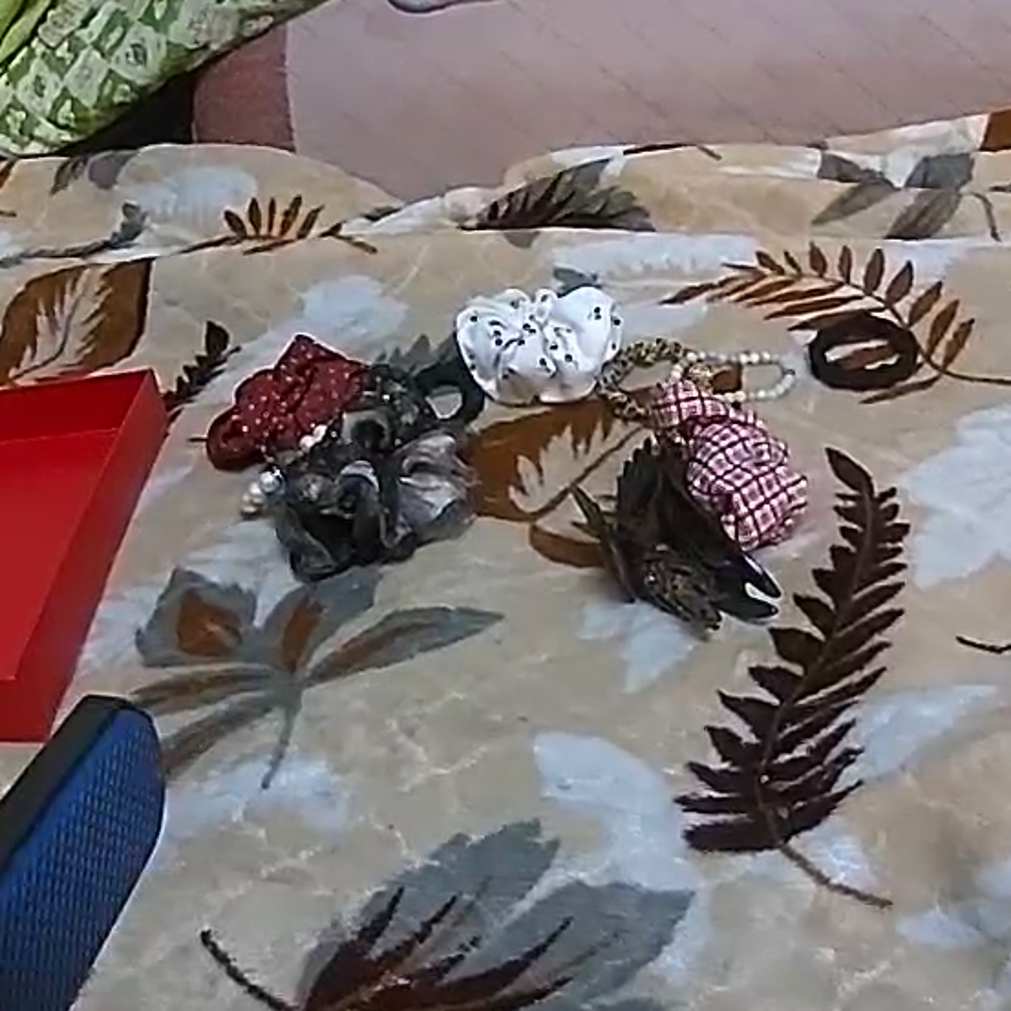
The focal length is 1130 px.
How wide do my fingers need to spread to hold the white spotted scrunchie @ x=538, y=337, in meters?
0.084 meters.

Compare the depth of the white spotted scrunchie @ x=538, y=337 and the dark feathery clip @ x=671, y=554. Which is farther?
The white spotted scrunchie.

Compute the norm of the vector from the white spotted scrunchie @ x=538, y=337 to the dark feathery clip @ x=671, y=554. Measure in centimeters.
15.6 centimeters.

